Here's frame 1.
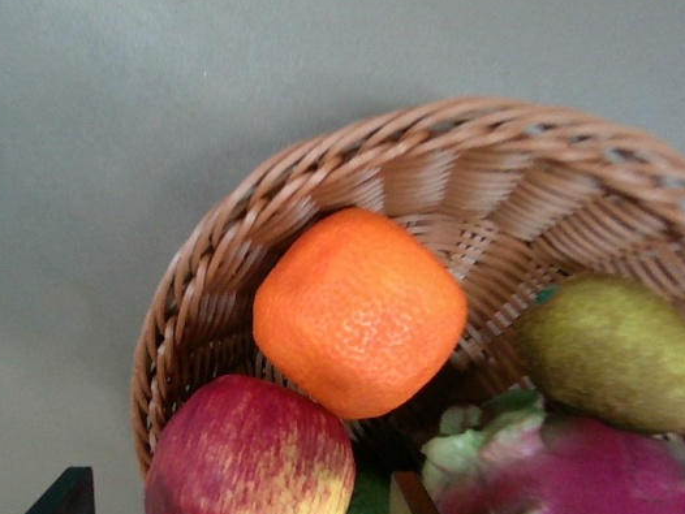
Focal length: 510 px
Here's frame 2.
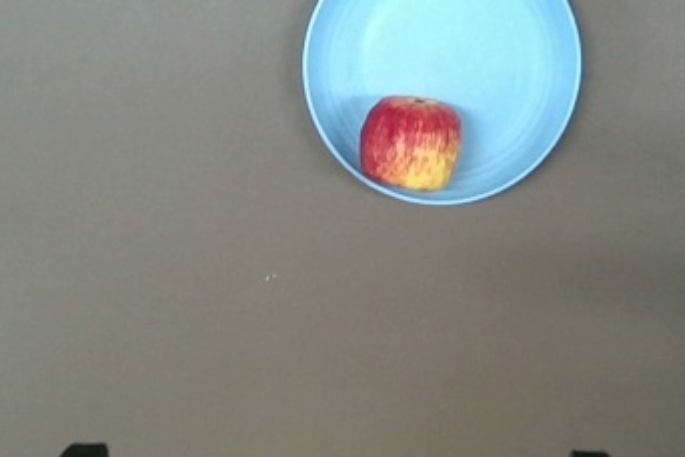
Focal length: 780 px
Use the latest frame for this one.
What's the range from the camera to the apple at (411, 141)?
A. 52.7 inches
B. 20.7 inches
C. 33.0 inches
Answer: B. 20.7 inches
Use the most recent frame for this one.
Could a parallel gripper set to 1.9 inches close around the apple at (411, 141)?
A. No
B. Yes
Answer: A. No
